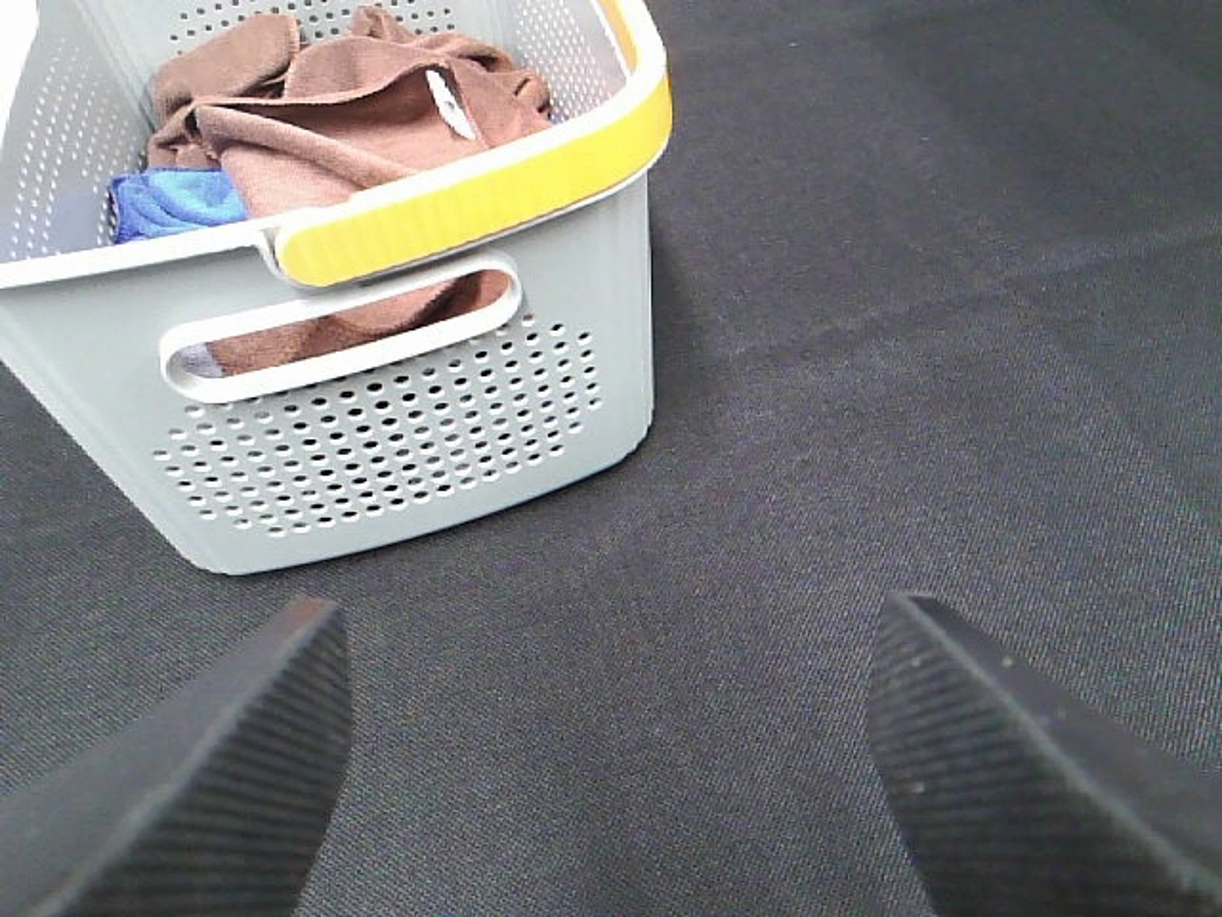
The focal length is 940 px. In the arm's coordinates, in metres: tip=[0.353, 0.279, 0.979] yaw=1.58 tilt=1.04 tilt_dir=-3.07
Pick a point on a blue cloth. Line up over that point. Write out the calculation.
Blue cloth: at (168, 203)
Spot straight below the gripper: below the picture
Gap right in the picture ~ -0.237 m
Gap up in the picture ~ 0.334 m
Picture right, in the arm's axes = (cos(yaw), sin(yaw)) = (cos(1.58), sin(1.58)) = (-0.009, 1.000)
Picture up, in the arm's axes = (-sin(yaw), cos(yaw)) = (-1.000, -0.009)
Move = gap right * picture right + gap up * picture up = -0.237 * (-0.009, 1.000) + 0.334 * (-1.000, -0.009) = (-0.332, -0.240) m
Goal = tip + move = (0.353, 0.279) + (-0.332, -0.240) = (0.021, 0.039) m
Distance to move = sqrt((-0.332)**2 + (-0.240)**2) = 0.410 m
Lined up before the move (within 0.02 m)? 0.410 >= 0.02, so no
